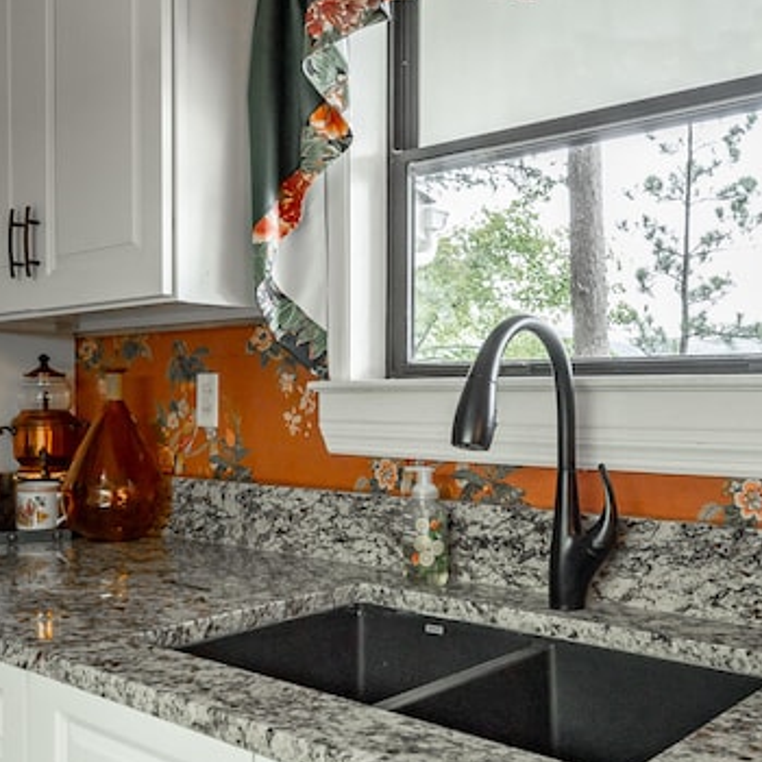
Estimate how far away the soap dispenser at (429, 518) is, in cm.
165.0
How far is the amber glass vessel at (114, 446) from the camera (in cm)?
215.2
